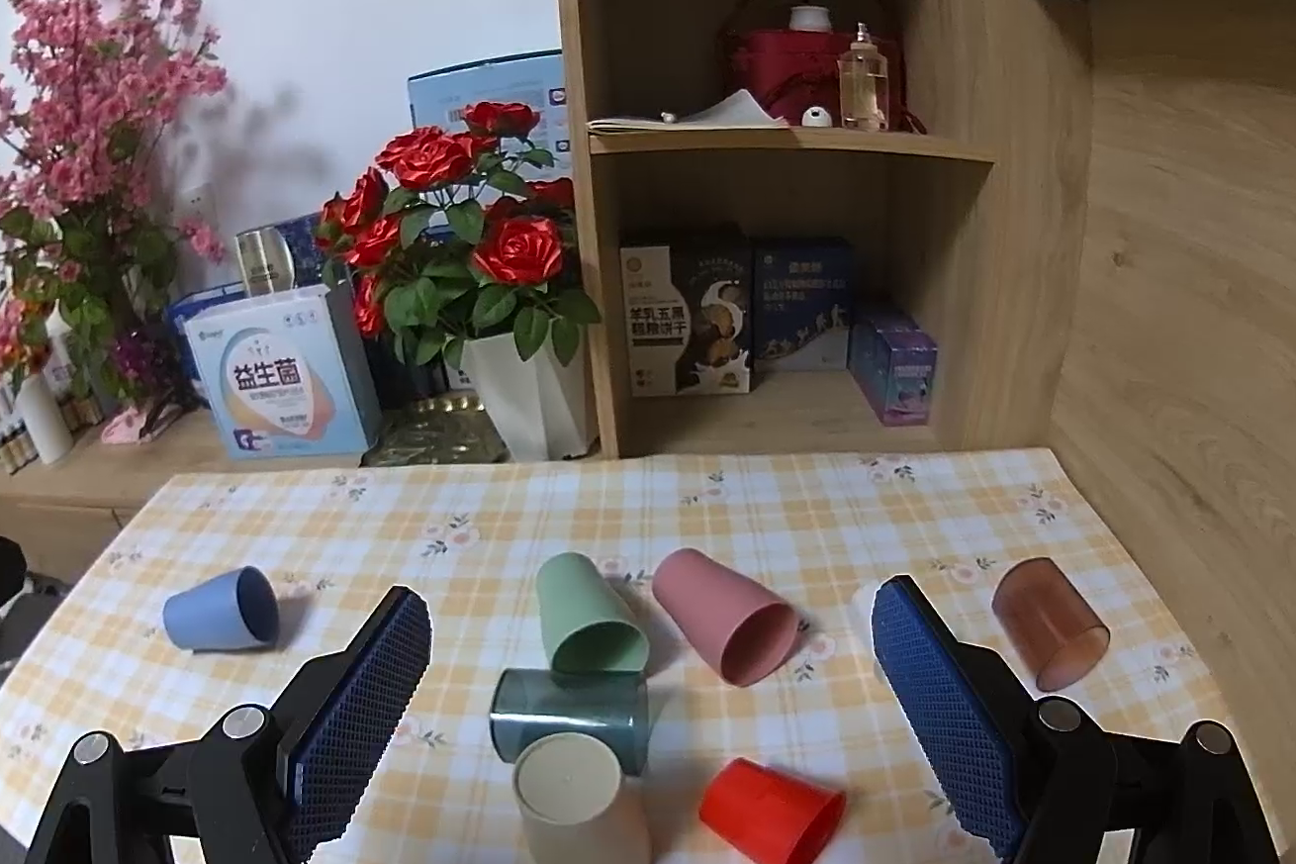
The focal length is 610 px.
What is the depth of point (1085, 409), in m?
0.563
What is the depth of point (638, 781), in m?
0.354
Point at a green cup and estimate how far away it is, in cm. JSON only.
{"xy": [576, 591], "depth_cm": 43.0}
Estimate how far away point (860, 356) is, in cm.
85.6
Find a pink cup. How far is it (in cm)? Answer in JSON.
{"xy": [735, 623], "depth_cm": 38.8}
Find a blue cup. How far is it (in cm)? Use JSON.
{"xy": [230, 614], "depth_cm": 41.4}
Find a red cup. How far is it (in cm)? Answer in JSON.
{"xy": [780, 818], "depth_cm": 27.0}
